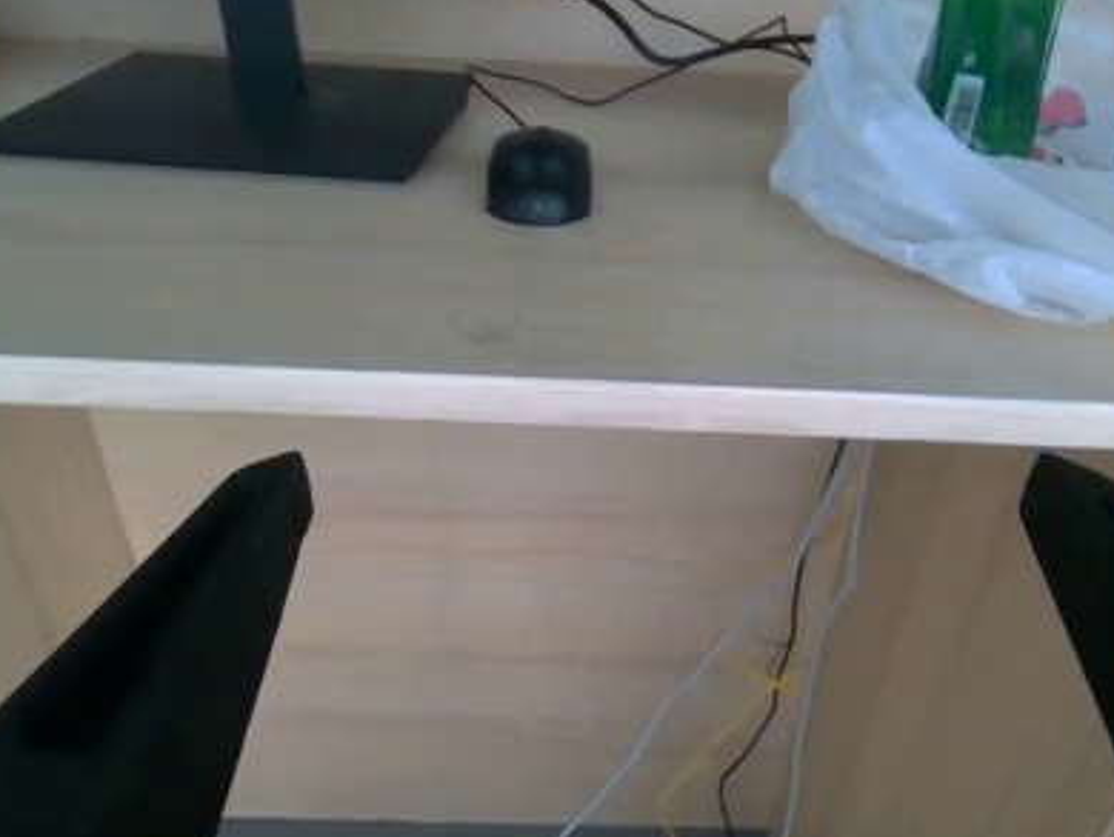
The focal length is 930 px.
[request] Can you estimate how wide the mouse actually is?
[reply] 4.8 cm.
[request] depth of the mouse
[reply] 42.4 cm.
